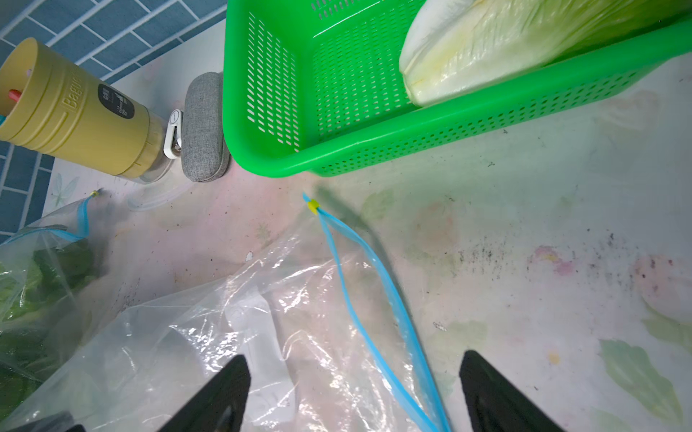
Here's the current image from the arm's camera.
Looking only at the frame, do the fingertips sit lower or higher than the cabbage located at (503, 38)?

lower

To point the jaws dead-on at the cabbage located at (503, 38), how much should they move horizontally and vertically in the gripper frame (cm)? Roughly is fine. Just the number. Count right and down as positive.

(10, -12)

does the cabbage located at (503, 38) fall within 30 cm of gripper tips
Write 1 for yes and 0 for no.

1

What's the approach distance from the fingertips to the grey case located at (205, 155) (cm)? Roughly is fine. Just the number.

27

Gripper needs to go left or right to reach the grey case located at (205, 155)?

left

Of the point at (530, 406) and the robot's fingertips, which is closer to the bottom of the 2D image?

the point at (530, 406)

